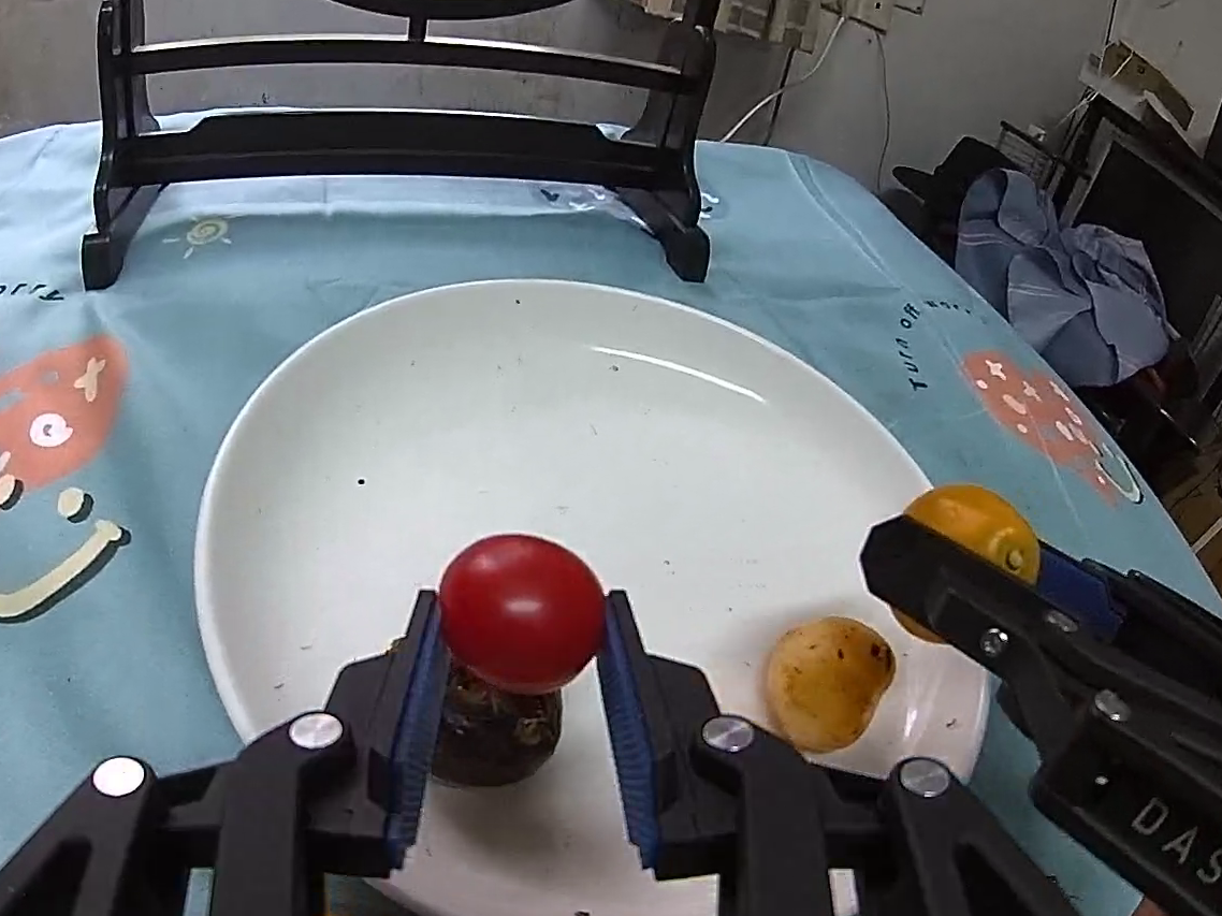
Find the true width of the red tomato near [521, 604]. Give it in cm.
2.8 cm
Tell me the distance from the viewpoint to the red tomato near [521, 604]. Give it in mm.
107 mm
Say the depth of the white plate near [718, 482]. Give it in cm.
24.9 cm
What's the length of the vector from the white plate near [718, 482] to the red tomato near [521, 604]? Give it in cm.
16.2 cm
